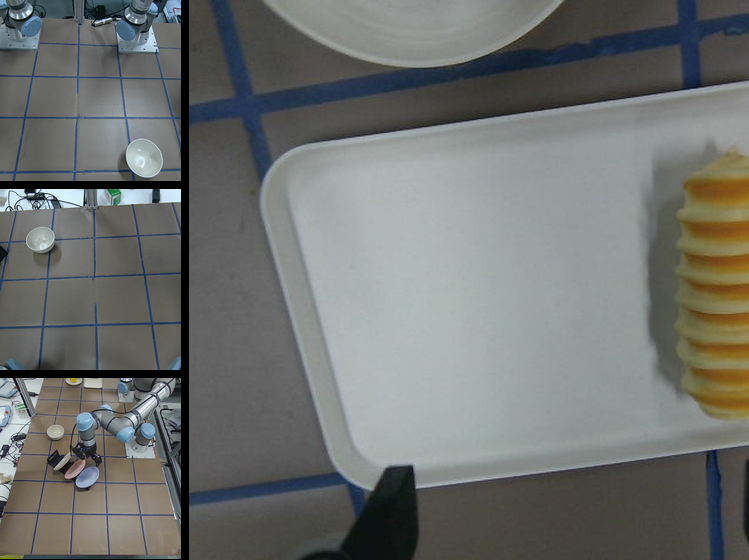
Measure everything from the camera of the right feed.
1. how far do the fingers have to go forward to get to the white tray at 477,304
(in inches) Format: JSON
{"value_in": 6.8}
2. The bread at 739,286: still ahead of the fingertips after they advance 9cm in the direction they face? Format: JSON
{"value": true}
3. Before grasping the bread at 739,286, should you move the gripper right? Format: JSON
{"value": true}
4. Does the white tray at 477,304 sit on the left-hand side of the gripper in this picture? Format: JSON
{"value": true}
